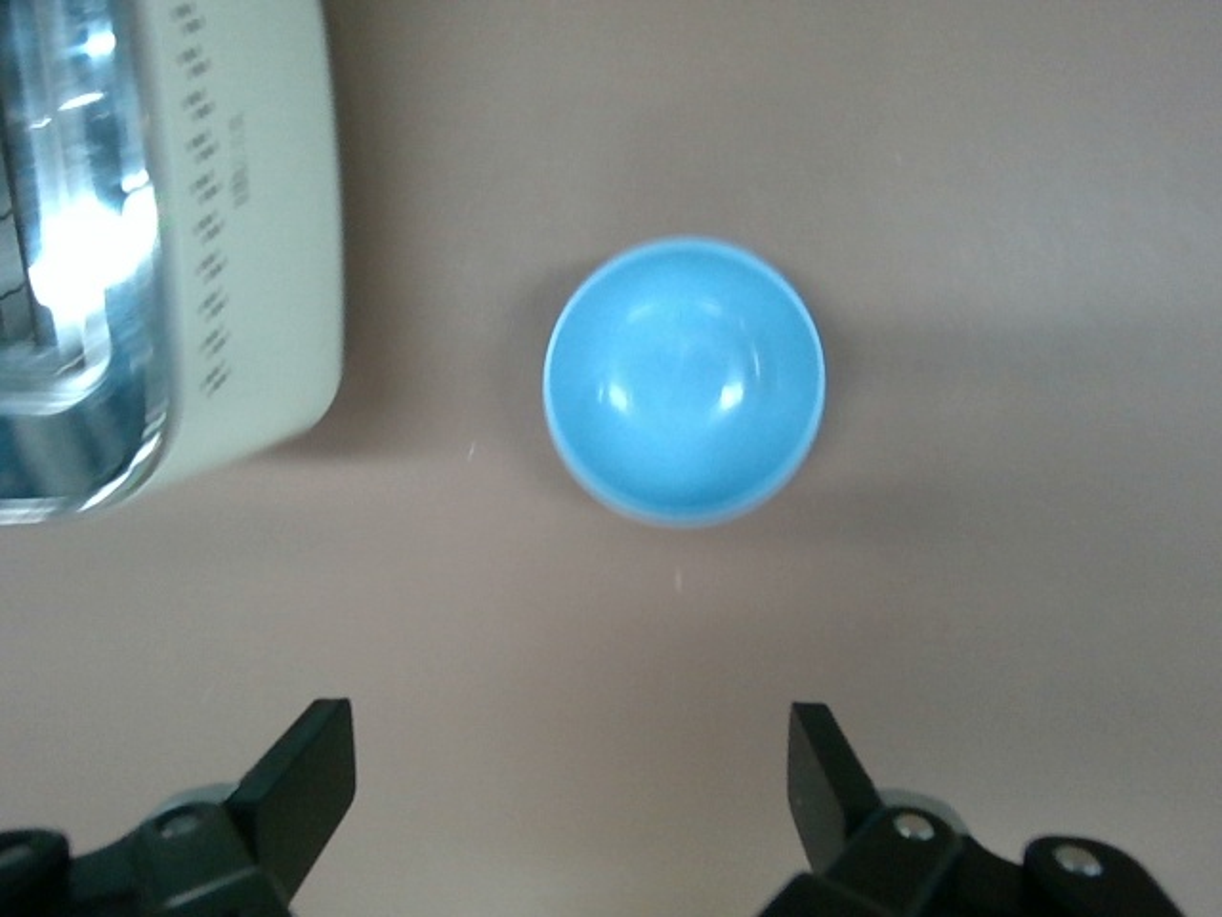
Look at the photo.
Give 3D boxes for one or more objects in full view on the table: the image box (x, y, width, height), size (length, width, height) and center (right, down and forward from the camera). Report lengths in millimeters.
blue bowl: [542, 239, 283, 288]; [139, 136, 40]; [37, -39, 389] mm

